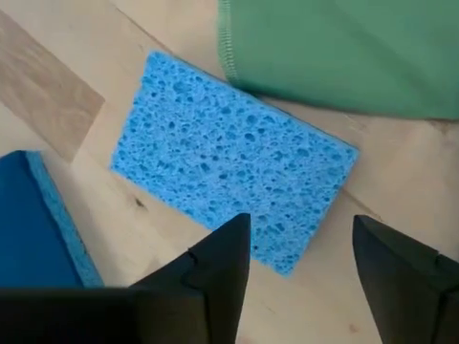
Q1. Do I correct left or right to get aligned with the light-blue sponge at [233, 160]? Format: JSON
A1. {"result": "left"}

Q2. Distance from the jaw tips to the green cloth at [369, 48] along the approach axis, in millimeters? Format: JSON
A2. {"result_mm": 44}

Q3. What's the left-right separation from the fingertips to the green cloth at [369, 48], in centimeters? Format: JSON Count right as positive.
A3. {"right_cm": 2.9}

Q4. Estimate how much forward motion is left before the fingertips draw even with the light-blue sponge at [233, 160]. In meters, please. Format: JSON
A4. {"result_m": 0.034}

